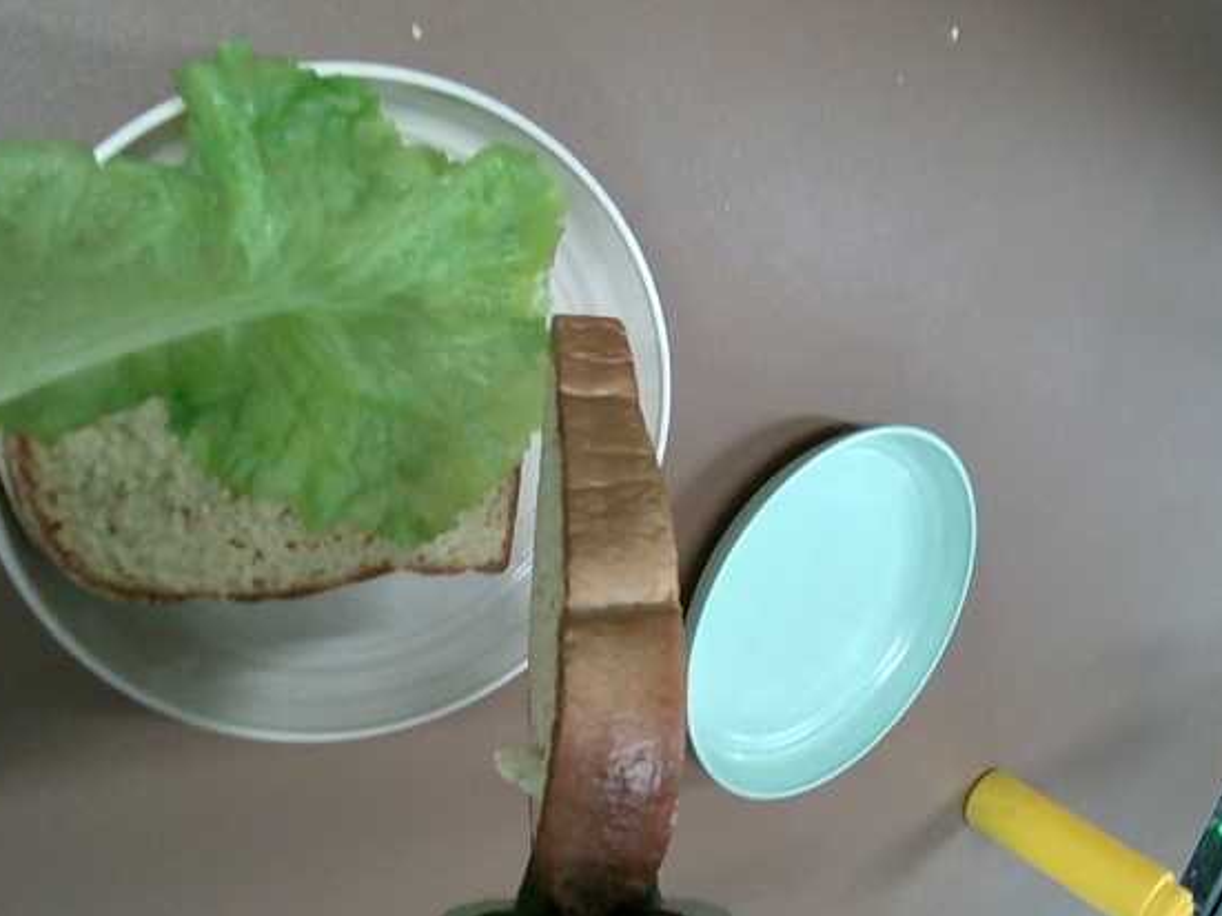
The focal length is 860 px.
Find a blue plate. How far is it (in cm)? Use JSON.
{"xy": [828, 602], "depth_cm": 44.5}
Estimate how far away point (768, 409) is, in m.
0.378
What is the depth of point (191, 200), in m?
0.167
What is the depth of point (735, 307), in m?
0.346
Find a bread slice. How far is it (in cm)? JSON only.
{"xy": [602, 761], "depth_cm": 11.3}
